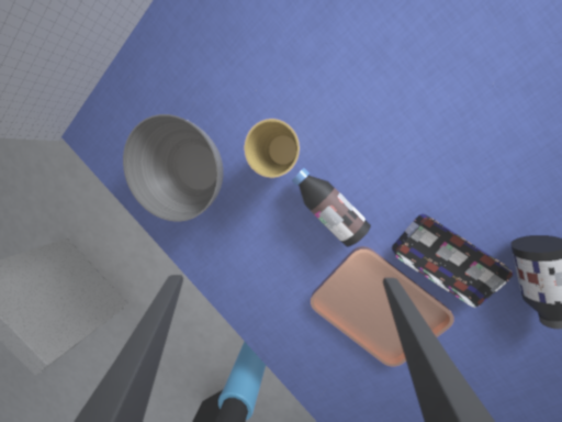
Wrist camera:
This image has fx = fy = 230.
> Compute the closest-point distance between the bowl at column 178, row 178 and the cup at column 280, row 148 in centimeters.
5 cm.
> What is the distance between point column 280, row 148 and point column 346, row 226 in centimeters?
18 cm.
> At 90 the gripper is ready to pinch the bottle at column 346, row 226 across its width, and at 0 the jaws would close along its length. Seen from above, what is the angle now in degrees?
43°.
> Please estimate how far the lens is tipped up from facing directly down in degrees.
17°.
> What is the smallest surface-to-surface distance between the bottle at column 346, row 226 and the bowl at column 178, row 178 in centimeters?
12 cm.
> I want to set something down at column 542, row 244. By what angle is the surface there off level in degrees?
90°.
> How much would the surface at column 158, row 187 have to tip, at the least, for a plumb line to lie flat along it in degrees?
27°.
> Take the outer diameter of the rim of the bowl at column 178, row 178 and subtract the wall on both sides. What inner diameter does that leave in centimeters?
17 cm.
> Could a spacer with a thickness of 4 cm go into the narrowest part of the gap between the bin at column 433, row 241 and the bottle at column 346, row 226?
Yes.
